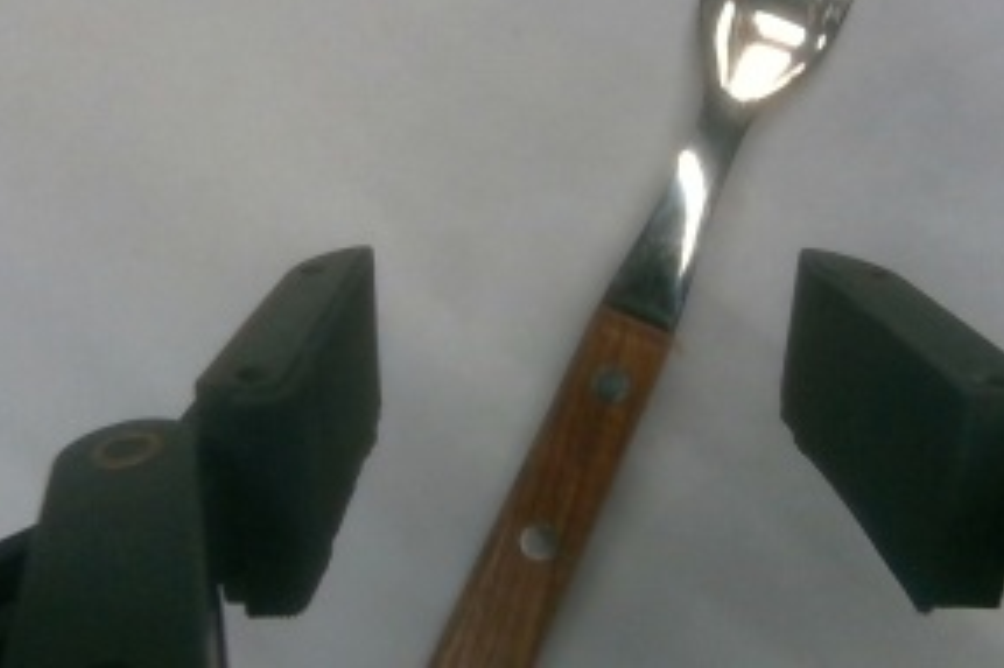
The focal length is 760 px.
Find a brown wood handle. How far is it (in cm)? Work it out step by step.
Pixel: (502, 617)
Endpoints: (515, 483), (595, 520)
Apparent span = √((595 − 515)² + (520 − 483)²) = 88 px
Real span ≈ 1.3 cm
Distance = focal length × real span / apparent span = 760 × 1.3 / 88 = 11.2 cm
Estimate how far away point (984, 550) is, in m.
0.071
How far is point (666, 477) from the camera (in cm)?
13.0
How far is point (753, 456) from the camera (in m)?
0.129
